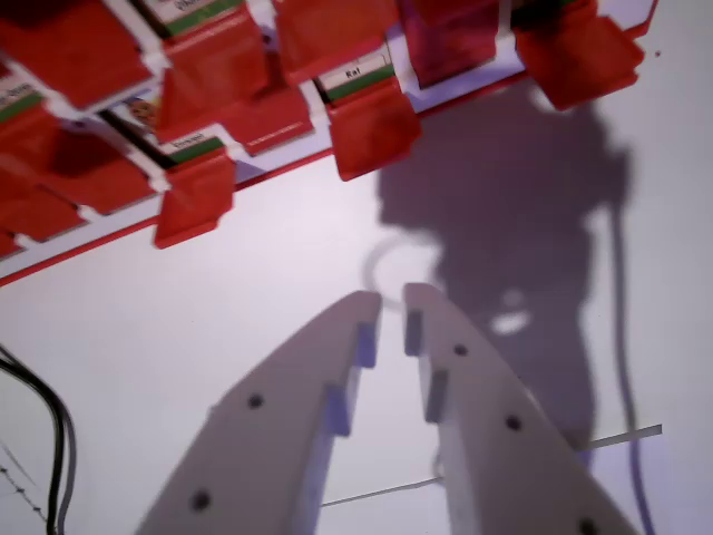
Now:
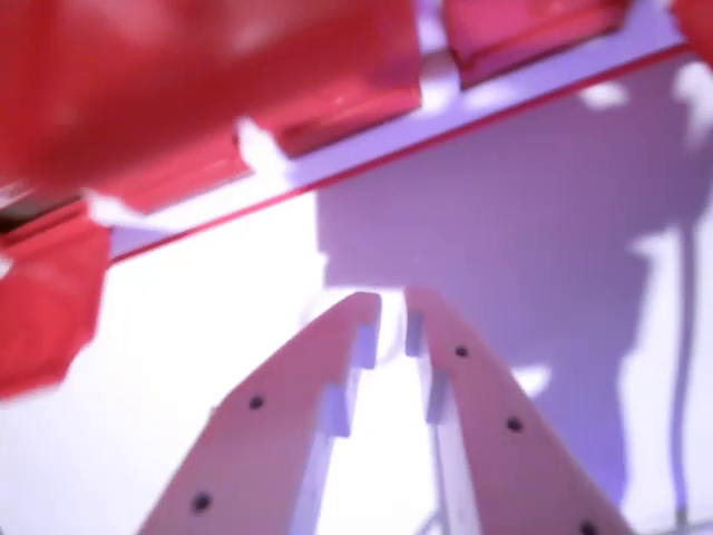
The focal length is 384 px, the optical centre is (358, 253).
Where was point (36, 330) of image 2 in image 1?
[195, 208]
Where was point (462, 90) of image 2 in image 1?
[421, 89]
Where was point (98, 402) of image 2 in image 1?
[185, 309]
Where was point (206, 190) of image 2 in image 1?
[286, 141]
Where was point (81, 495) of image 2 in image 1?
[156, 395]
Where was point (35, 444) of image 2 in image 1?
[130, 347]
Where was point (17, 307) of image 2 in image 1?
[179, 201]
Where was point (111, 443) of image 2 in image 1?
[189, 343]
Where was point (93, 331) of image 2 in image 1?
[230, 205]
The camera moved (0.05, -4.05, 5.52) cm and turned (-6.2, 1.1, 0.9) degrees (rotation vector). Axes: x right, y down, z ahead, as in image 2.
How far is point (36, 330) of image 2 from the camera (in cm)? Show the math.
In image 1: (195, 208)
Lens distortion: small
Without the rotation = (195, 208) rotated by (6.2, -1.1, -0.9) degrees = (182, 167)
Shift in y = 167 - 330 = -163 px
Pixels from centre = 167 - 253 = -86 px
Depth = (focal length * move down - pixels from centre * move ahead) / shift = (384 * (-4.05) - (-86) * 5.52) / (-163) = (-1555.2 - (-474.72)) / (-163) = -1080.48 / (-163) = 6.6 cm
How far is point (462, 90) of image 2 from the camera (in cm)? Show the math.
In image 1: (421, 89)
Lens distortion: small
Without the rotation = (421, 89) rotated by (6.2, -1.1, -0.9) degrees = (414, 37)
Shift in y = 37 - 90 = -53 px
Pixels from centre = 37 - 253 = -216 px
Depth = (focal length * move down - pixels from centre * move ahead) / shift = (384 * (-4.05) - (-216) * 5.52) / (-53) = (-1555.2 - (-1192.32)) / (-53) = -362.88 / (-53) = 6.8 cm
